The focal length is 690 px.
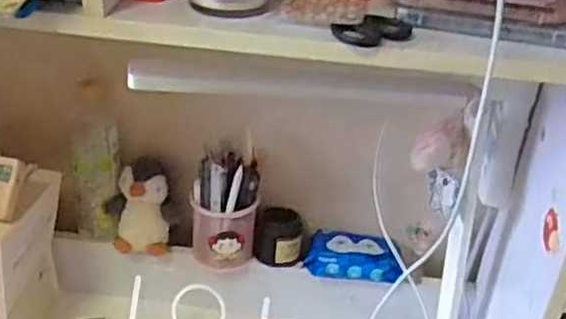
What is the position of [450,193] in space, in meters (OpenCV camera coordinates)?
(0.176, 0.036, 0.718)

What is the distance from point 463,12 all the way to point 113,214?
555 mm

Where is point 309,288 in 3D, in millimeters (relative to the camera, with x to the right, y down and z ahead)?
(35, 173, 915)

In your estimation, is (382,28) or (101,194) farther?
(101,194)

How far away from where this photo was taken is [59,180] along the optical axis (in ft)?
2.881

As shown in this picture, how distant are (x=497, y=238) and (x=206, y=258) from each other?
0.373 meters

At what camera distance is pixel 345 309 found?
35.65 inches

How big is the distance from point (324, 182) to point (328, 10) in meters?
0.402

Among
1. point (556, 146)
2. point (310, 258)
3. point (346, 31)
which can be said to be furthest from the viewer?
point (310, 258)

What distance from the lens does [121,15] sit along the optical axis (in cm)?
54.2

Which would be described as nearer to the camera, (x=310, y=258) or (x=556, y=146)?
(x=556, y=146)

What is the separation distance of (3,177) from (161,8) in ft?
1.086

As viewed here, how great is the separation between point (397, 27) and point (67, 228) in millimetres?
579

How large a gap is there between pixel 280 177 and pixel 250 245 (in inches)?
3.98

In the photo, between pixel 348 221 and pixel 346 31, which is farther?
pixel 348 221

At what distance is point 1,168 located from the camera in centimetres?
76.5

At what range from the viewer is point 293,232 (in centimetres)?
89.8

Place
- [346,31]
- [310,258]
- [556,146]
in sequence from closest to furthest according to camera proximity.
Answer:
[346,31] < [556,146] < [310,258]

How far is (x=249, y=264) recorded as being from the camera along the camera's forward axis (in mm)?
926

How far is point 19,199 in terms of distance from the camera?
0.775 m

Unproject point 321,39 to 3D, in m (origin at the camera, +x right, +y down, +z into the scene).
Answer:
(0.029, -0.091, 0.522)

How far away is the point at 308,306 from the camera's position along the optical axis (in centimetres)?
91.0

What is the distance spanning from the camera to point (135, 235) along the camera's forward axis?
2.962ft
